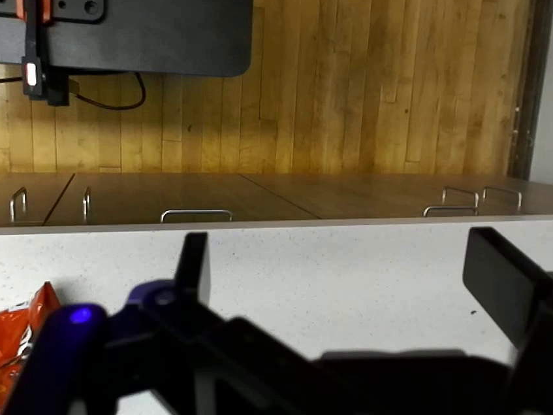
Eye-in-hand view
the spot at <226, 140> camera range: 4.8 ft
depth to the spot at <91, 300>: 1.8 ft
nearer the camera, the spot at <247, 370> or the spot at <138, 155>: the spot at <247, 370>
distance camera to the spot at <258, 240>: 1.9 ft
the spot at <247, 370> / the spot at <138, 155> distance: 4.5 ft
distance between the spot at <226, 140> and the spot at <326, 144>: 1.1 ft
